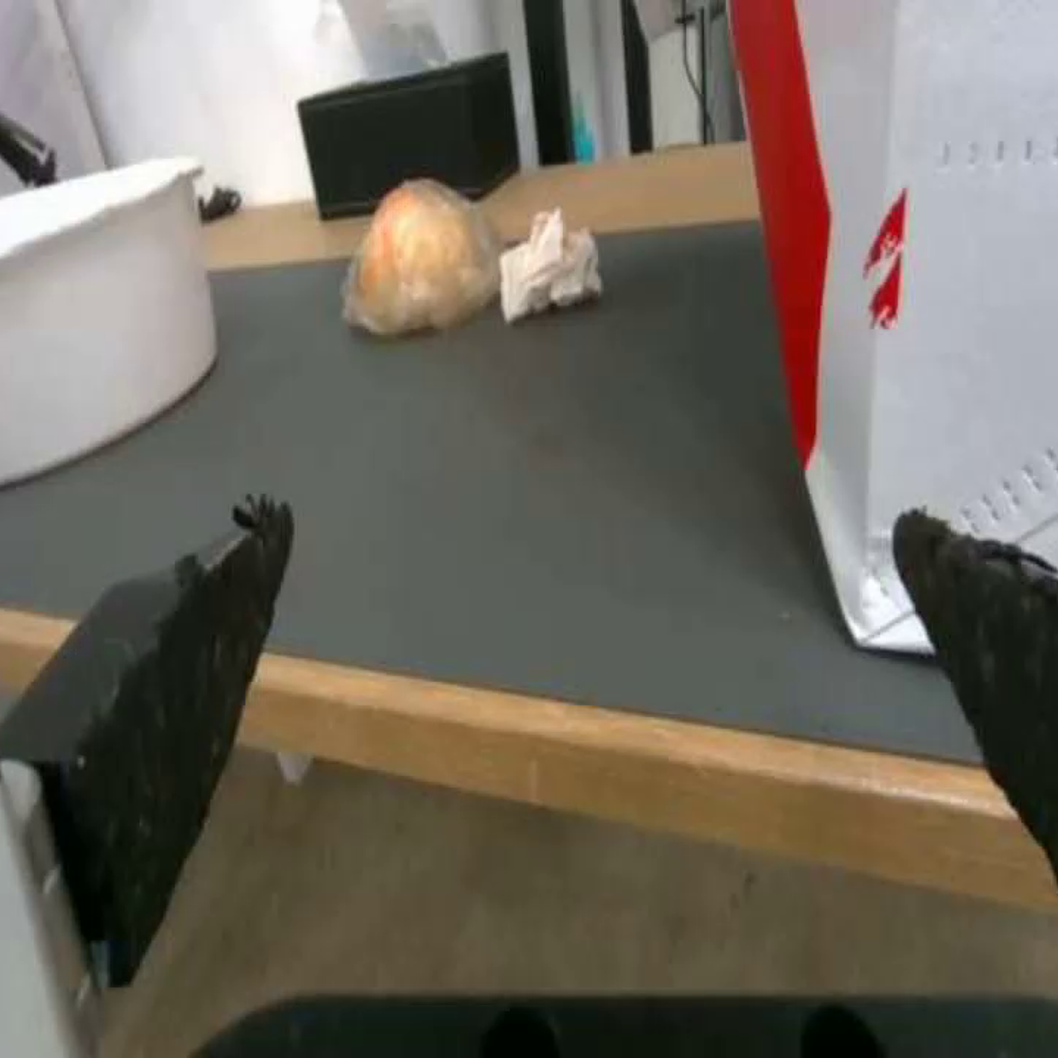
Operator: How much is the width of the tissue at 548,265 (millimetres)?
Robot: 59 mm
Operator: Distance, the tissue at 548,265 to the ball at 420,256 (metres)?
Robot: 0.077 m
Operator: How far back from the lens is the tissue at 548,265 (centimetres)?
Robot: 41.7 cm
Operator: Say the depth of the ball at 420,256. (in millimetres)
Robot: 427 mm
